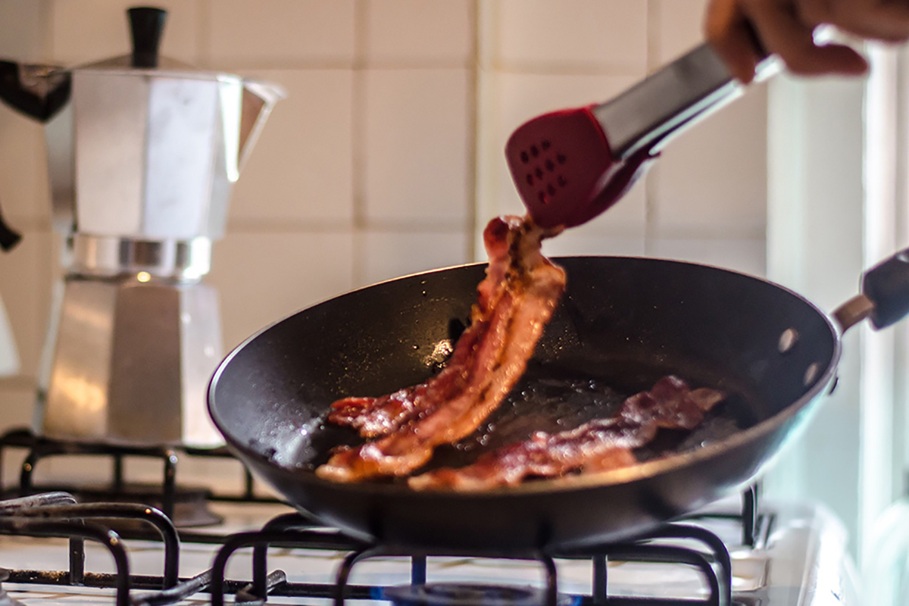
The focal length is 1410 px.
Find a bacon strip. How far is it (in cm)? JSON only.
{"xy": [582, 442], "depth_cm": 57.2}
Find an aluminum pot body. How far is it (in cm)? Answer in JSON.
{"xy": [151, 151], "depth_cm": 72.8}
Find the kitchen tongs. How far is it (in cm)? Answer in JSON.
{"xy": [614, 139], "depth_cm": 57.7}
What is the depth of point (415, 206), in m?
0.891
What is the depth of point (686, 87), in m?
0.541
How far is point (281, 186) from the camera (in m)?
0.899
